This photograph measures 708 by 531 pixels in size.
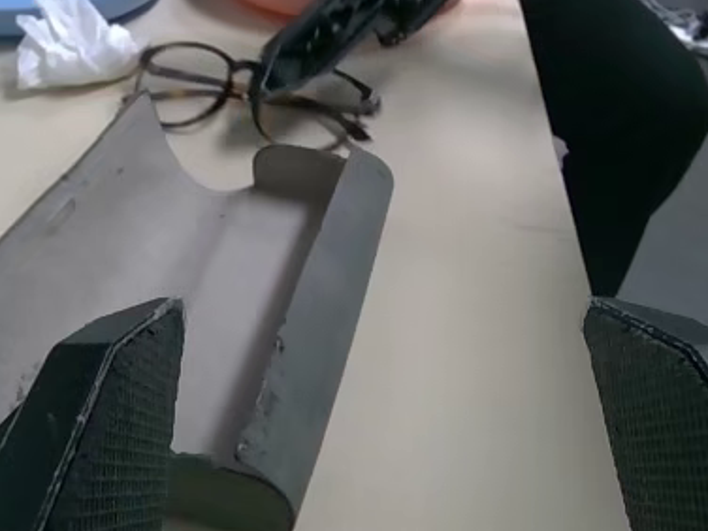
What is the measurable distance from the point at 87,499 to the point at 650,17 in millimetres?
974

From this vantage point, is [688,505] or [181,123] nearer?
[688,505]

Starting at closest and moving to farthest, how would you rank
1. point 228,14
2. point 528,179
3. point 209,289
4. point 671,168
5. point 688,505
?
point 688,505, point 209,289, point 528,179, point 228,14, point 671,168

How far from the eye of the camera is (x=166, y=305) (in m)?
0.095

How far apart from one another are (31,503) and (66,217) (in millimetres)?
202

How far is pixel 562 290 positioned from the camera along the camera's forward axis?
0.919 feet

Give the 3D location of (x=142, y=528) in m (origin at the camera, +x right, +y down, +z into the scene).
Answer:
(-0.023, 0.029, 0.081)

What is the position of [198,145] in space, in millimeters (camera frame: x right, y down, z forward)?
(-74, -56, 347)

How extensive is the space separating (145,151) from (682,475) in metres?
0.251

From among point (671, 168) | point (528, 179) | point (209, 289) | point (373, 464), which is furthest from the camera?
point (671, 168)

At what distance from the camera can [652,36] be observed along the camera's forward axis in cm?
88.5

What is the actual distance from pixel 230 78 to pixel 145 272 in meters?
0.162

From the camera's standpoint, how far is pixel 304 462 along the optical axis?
196 mm

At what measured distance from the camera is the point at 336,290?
0.775 ft

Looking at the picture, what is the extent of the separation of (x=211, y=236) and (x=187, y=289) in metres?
0.032

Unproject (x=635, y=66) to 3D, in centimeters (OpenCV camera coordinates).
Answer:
(32.3, -23.0, 87.0)

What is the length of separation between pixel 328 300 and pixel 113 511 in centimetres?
16.1

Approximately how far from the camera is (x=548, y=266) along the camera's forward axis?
0.955 ft

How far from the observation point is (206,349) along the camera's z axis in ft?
0.806

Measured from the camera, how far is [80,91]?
0.387m

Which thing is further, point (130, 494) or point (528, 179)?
point (528, 179)

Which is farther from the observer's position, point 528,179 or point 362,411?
point 528,179

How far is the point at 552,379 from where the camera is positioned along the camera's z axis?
244 millimetres
